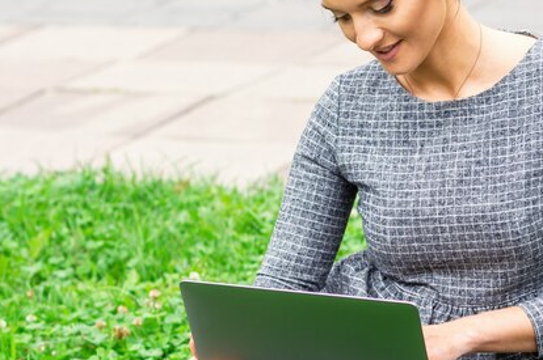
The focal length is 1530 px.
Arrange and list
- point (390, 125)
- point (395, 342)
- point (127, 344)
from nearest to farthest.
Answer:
point (395, 342) → point (390, 125) → point (127, 344)

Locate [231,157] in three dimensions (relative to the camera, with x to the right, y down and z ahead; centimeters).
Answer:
(-15, -8, 583)

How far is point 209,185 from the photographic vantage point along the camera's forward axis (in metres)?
5.38

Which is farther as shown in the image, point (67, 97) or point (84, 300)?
point (67, 97)

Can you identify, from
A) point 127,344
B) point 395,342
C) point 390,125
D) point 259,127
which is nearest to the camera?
point 395,342

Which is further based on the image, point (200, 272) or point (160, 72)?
point (160, 72)

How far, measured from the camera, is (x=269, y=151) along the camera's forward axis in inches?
231

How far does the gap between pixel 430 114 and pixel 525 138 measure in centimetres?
19

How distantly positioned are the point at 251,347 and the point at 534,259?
20.8 inches

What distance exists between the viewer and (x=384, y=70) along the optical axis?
113 inches

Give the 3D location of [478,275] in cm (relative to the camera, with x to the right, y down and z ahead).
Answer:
(37, 17, 275)

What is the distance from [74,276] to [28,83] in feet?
8.01

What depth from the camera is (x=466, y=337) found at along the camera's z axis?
261 cm

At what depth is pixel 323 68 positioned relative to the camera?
682cm

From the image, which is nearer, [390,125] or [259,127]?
[390,125]

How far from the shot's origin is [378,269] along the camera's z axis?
2.93 metres

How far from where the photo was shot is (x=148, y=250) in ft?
15.8

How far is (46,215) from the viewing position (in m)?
5.18

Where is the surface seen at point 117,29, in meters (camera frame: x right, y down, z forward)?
(-0.79, -0.77, 7.86)

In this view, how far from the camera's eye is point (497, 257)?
2711mm

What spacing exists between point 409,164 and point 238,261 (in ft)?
6.36

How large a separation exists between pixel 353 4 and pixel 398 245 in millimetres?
452

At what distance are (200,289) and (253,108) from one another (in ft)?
12.8
